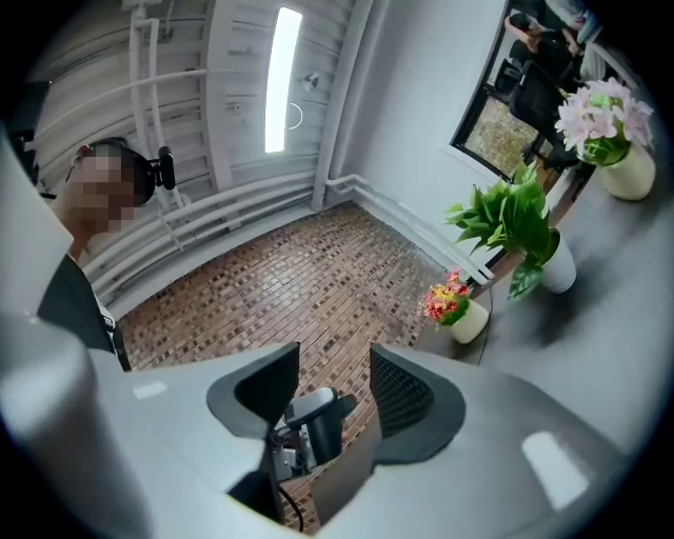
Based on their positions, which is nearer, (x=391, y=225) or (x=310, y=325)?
(x=310, y=325)

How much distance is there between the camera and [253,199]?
1487mm

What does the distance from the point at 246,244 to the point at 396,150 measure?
217.1 cm

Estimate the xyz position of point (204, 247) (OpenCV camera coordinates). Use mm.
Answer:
(-1433, -207, 1437)

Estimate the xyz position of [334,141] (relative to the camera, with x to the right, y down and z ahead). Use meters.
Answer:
(-0.024, -1.514, 1.627)

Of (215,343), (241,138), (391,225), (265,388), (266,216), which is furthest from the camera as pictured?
(391,225)

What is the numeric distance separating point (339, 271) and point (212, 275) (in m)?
1.273

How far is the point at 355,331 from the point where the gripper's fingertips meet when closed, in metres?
1.310

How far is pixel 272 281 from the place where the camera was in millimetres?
1413

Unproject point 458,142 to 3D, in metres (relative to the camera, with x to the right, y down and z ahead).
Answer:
(1.448, -1.474, 1.309)

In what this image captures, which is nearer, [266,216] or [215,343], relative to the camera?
[215,343]

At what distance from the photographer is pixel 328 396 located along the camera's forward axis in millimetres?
175

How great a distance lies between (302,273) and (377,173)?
173.6 cm

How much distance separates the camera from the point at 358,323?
135.3 centimetres

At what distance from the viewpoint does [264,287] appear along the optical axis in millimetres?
1358

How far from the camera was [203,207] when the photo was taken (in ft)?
3.774

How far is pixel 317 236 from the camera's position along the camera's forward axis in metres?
1.919

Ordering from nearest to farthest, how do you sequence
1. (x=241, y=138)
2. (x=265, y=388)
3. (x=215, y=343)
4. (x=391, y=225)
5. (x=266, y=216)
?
(x=265, y=388)
(x=215, y=343)
(x=241, y=138)
(x=266, y=216)
(x=391, y=225)

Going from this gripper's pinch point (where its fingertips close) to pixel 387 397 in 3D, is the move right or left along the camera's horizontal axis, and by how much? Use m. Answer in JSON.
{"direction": "right", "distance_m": 0.036}

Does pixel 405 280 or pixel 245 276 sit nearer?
pixel 245 276

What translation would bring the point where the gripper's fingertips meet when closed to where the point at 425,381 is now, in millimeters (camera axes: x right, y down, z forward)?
(42, -8, -57)

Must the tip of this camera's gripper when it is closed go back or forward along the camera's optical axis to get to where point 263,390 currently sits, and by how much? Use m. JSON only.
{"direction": "back", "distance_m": 0.046}

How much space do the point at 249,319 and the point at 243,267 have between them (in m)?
0.534

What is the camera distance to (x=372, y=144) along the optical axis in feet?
6.094

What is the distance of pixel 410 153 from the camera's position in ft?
5.354

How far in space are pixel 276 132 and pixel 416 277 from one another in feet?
6.953

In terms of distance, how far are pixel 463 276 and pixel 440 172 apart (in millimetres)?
1447
